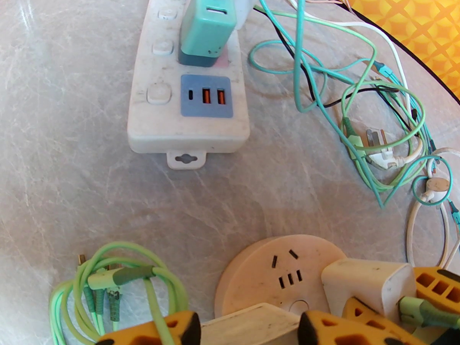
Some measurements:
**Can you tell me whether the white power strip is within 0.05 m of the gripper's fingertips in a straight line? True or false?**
false

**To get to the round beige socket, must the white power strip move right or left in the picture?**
right

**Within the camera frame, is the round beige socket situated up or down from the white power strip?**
down

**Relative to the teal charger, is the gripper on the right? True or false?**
true

